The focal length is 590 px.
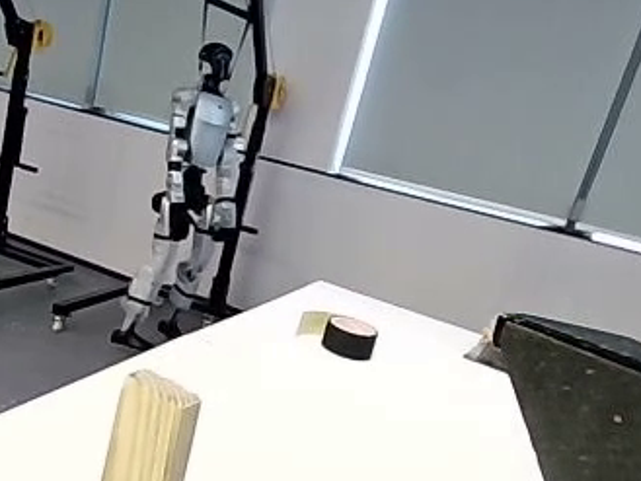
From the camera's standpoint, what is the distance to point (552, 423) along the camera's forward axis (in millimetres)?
88

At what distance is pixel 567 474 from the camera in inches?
3.28

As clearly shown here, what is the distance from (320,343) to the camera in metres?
1.033

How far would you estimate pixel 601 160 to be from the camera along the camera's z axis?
96.13 inches

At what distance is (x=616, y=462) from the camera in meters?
0.075

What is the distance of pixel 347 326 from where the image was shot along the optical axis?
1.027 meters

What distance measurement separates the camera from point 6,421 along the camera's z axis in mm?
566
